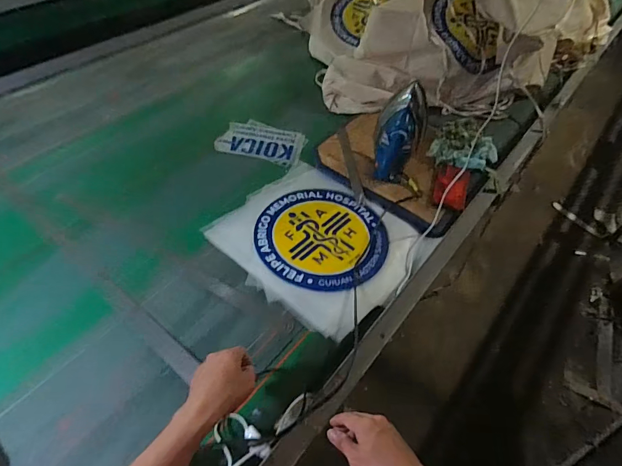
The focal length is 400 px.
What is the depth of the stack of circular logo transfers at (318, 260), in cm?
88.7
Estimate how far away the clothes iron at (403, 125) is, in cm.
91.5
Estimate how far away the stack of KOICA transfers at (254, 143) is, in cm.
110.2
